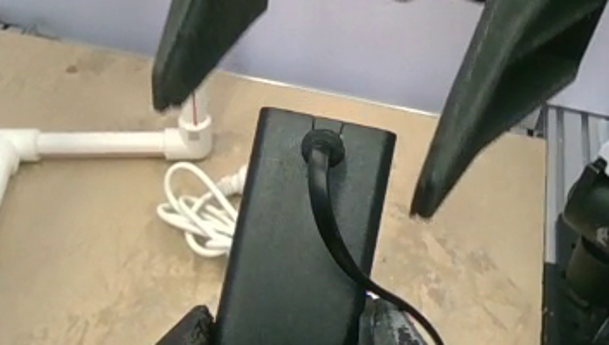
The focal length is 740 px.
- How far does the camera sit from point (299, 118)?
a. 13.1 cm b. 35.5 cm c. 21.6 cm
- a
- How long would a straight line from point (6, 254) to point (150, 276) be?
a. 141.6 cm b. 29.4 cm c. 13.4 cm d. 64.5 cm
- c
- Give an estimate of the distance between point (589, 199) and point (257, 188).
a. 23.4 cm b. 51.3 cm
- b
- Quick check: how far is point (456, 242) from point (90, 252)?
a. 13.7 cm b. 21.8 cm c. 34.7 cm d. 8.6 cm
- c
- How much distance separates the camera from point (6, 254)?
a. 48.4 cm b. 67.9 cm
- b
